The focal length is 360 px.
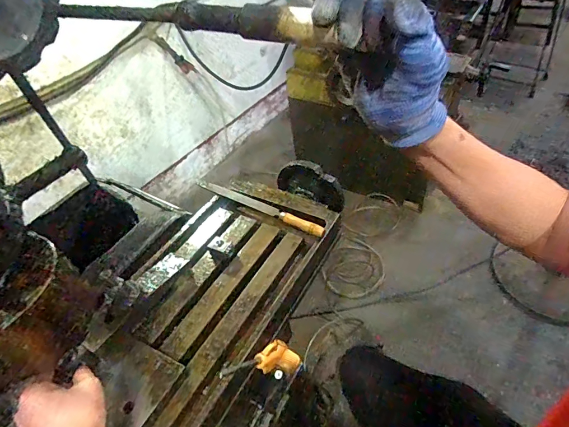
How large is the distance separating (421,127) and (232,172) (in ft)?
7.296

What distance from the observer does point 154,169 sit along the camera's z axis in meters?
1.980

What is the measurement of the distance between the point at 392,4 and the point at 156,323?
1.604ft

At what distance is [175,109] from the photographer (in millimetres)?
1972

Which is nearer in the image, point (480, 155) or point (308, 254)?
point (480, 155)

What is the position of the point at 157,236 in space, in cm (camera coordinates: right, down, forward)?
(-21.6, 3.9, 64.6)

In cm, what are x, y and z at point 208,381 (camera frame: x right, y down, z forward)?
(-9.5, 21.2, 46.8)

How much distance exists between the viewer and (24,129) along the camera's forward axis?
142.6 centimetres

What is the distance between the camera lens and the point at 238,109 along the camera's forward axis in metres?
2.369

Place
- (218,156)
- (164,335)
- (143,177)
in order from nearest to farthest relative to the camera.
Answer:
(164,335) → (143,177) → (218,156)

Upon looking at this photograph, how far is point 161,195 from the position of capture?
2.045 metres

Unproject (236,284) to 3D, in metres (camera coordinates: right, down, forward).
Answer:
(-0.073, 0.109, 0.565)

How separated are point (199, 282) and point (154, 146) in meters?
1.538

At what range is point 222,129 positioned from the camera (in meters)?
2.273

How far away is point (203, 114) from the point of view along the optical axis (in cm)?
213.0

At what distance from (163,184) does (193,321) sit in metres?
1.651

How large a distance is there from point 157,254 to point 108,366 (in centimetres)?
20.3

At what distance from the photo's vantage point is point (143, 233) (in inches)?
25.02

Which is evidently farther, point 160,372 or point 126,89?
point 126,89

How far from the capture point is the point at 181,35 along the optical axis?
5.938ft

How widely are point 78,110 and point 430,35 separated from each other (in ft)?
5.338

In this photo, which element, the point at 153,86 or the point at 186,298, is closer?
the point at 186,298

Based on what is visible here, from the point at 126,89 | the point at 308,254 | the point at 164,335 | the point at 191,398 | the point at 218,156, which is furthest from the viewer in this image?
the point at 218,156
